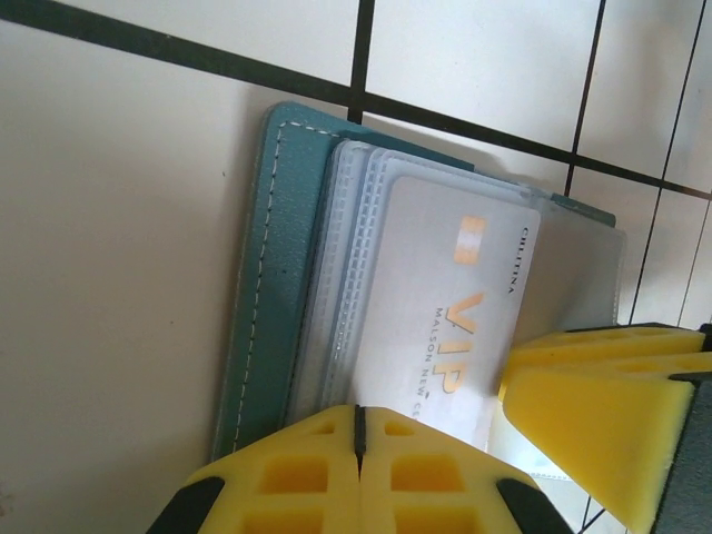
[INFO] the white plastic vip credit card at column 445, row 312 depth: 10.2 cm
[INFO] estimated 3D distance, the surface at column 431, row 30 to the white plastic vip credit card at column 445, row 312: 6.4 cm
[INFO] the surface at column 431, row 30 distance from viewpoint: 9.9 cm
